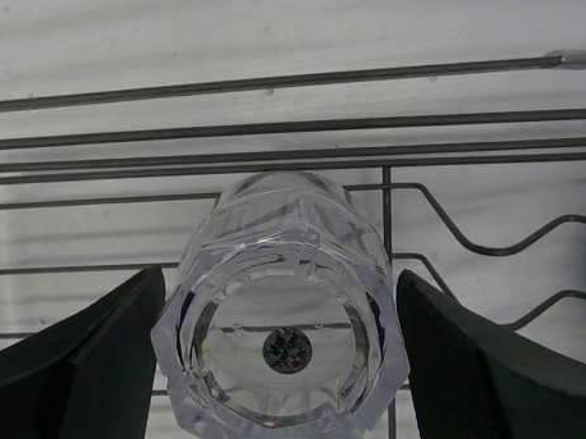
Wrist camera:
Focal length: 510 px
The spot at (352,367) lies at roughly 13.2 cm from the camera.
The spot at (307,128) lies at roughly 23.5 cm from the camera.
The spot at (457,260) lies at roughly 24.2 cm from the camera.
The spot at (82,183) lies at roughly 24.0 cm from the camera.
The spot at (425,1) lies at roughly 22.7 cm from the camera.
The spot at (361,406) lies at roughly 13.2 cm from the camera.
